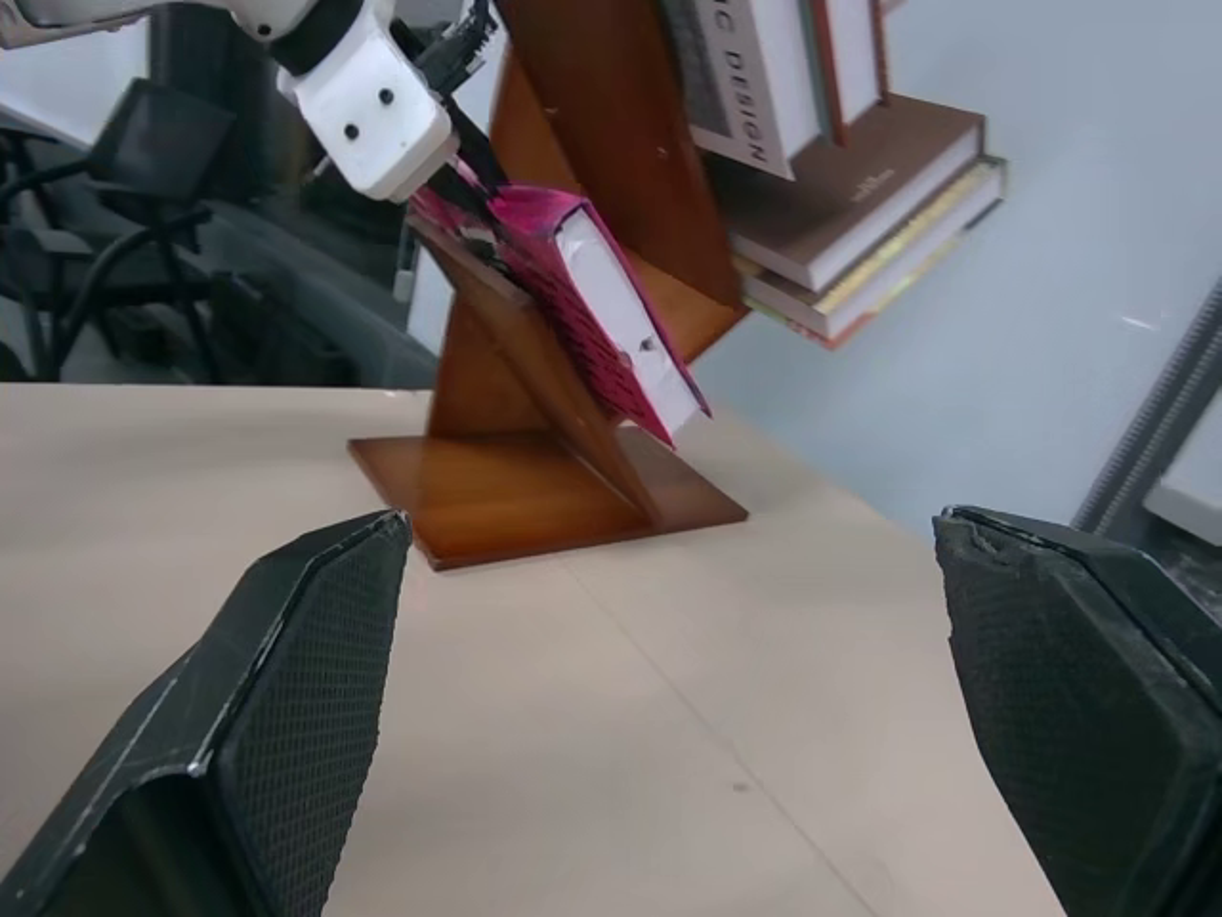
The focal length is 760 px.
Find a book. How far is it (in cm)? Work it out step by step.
Location: (808, 228)
Edges: (729, 238), (982, 150)
Span in the image = sqrt((982 - 729)^2 + (238 - 150)^2) = 268 px
Real span ≈ 15.9 cm
Depth = focal length * real span / span in the image = 760 * 15.9 / 268 = 45.1 cm
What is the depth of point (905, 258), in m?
0.46
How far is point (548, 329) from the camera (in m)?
0.46
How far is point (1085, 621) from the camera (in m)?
0.07
